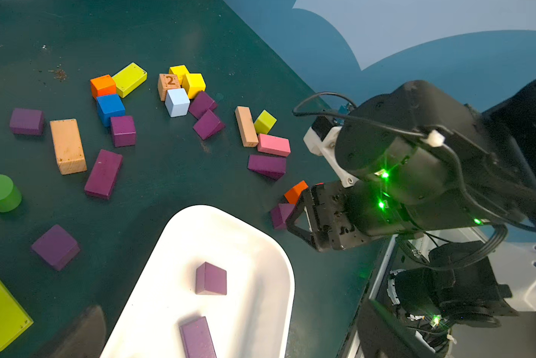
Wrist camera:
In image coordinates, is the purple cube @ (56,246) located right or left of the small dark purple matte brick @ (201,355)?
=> left
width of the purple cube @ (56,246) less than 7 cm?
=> yes
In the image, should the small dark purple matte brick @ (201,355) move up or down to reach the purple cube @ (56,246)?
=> up
